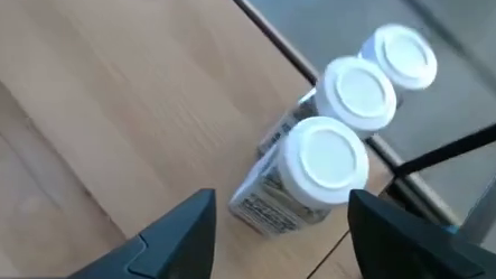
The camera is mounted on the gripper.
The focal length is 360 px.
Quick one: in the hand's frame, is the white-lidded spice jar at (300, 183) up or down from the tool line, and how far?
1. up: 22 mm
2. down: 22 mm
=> 2.
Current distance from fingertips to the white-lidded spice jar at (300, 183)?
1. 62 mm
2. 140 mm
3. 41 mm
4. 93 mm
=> 1.
